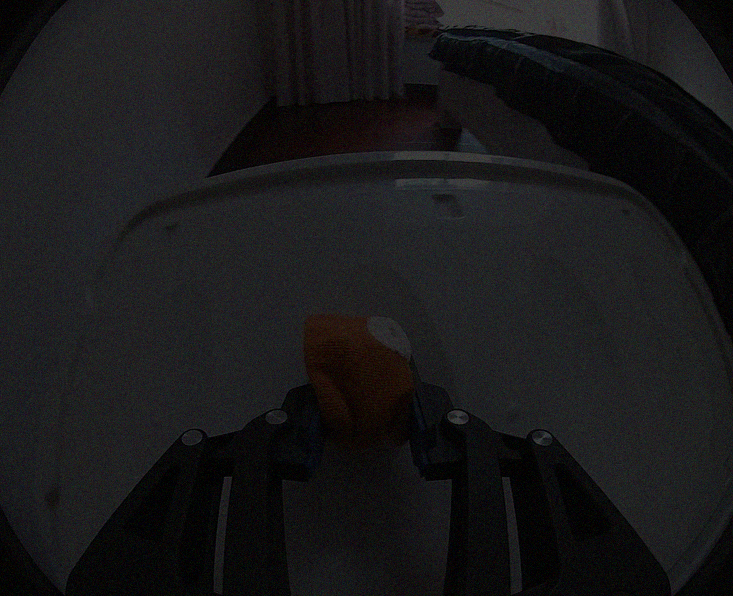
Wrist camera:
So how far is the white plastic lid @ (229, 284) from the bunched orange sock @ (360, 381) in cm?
11.3

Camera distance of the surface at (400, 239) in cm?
17.6

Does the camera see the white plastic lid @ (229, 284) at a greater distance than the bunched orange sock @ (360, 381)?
yes

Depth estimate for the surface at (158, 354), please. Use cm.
12.9

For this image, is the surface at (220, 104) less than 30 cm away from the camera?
no

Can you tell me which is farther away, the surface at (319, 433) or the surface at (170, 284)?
surface at (170, 284)

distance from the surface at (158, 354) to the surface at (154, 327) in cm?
2.2

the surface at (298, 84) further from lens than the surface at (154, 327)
yes

